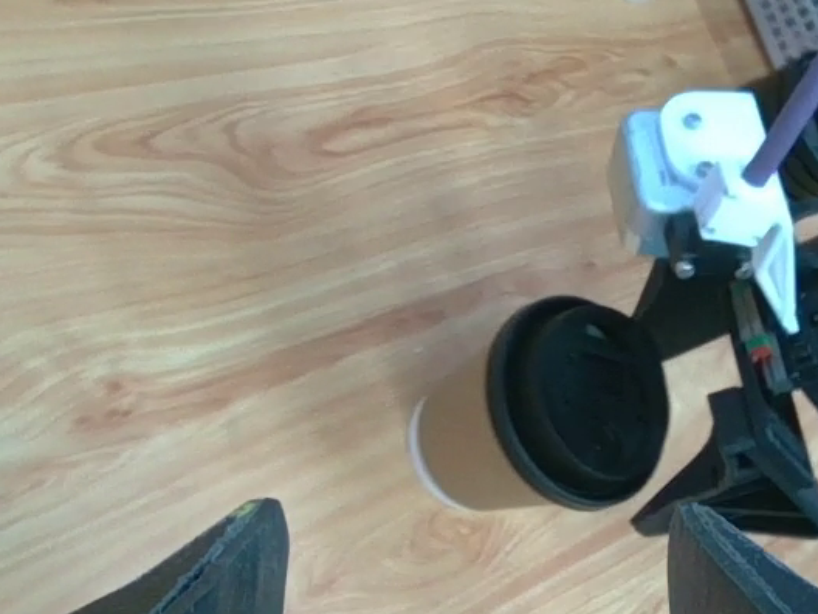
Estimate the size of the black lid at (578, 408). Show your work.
True span ≈ 8.6 cm
Opposite edges: (578, 298), (578, 509)
Apparent span = 509 − 298 = 211 px
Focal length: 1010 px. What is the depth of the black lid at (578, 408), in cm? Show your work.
Distance from the camera = focal length × true span / apparent span = 1010 × 8.6 / 211 = 41.2 cm
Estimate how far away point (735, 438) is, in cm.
31.6
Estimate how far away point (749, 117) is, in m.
0.306
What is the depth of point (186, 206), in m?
0.433
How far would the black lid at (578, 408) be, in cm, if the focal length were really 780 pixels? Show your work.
Distance from the camera = focal length × true span / apparent span = 780 × 8.6 / 211 = 31.8 cm
